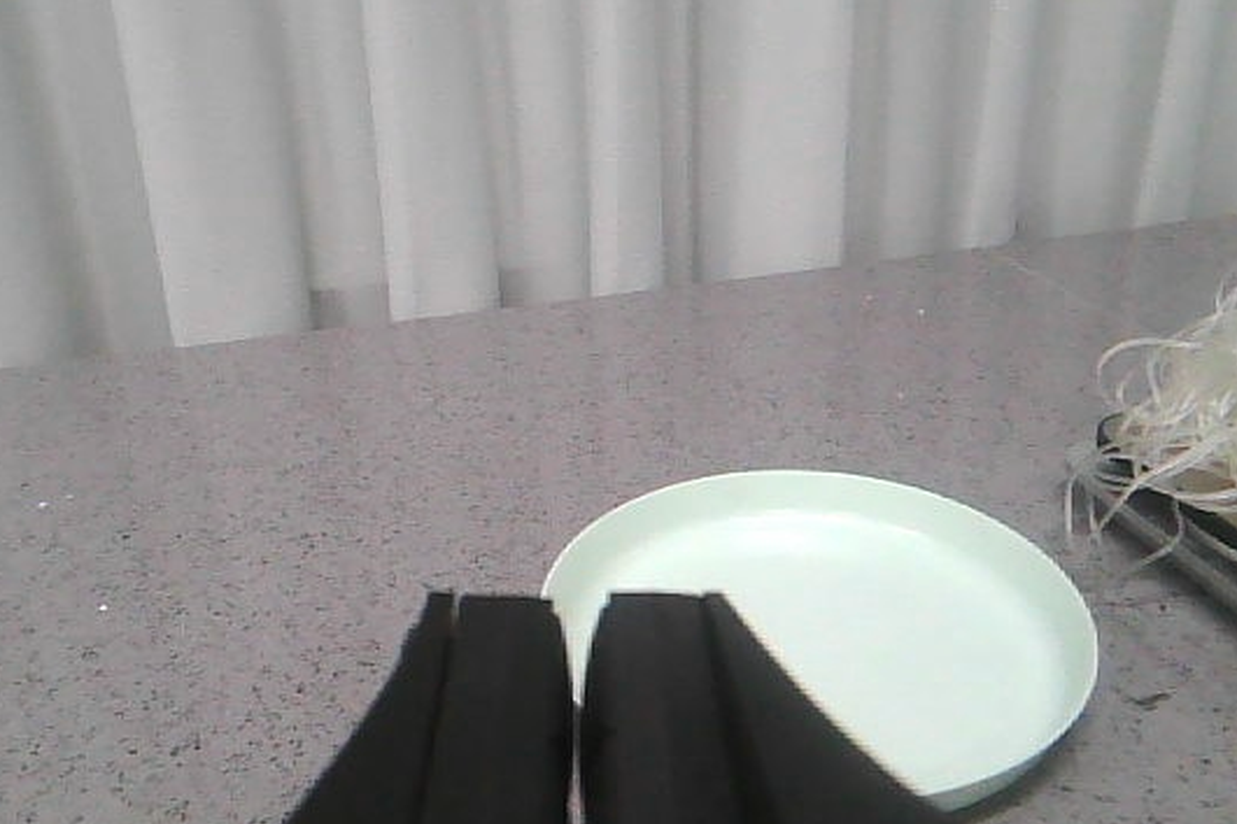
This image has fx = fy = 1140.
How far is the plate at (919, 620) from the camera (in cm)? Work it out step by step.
True span ~ 18.3 cm
Edge pixels: (580, 534), (1087, 698)
Span in pixels = sqrt((1087 - 580)**2 + (698 - 534)**2) = 533 px
Distance = focal length * true span / span in pixels = 1140 * 18.3 / 533 = 39.1 cm
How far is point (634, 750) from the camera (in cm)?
9.1
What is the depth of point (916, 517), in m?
0.451
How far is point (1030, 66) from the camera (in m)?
0.749
